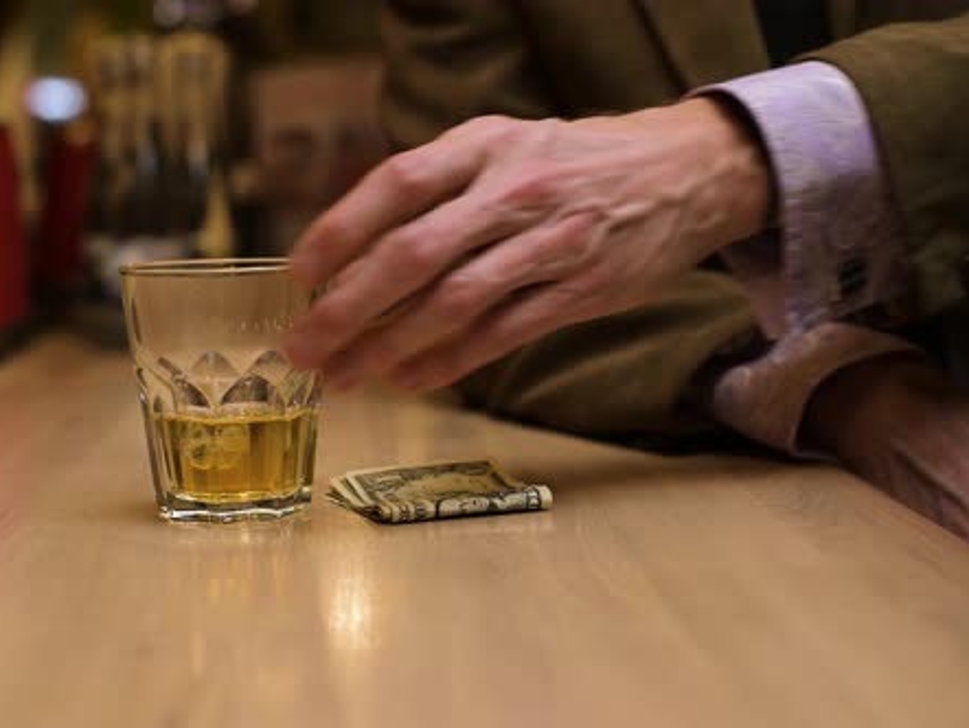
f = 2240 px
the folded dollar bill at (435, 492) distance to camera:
0.877 meters
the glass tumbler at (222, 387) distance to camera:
0.860 meters
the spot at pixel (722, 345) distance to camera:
1.019 meters
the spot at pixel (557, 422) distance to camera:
1.060 meters
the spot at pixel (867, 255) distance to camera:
0.897 meters
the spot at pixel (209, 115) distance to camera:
1.871 meters
